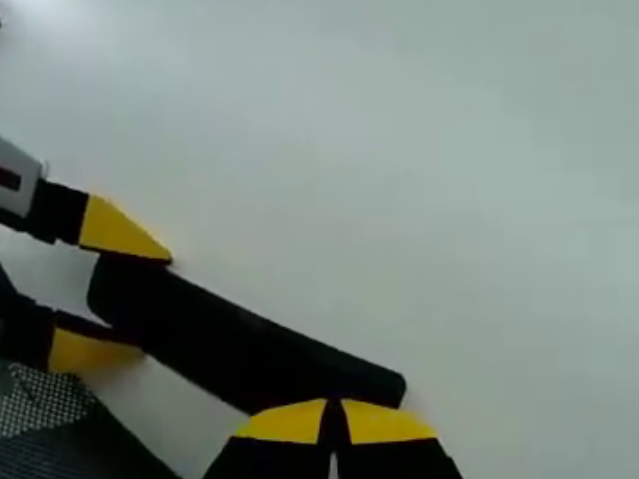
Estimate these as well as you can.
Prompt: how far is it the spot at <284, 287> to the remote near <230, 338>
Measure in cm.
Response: Roughly 3.0 cm in a straight line.

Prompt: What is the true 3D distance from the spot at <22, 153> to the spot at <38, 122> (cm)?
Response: It's about 17.0 cm.

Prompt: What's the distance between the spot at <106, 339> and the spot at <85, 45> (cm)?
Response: Best guess: 24.2 cm.

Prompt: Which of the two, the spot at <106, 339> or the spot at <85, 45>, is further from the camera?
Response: The spot at <85, 45>, I'd say.

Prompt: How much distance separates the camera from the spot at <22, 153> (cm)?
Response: Roughly 10.9 cm from the viewpoint.

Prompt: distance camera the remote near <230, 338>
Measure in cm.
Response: 14.6 cm or so.

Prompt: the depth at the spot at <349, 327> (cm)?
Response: It's 14.2 cm away.

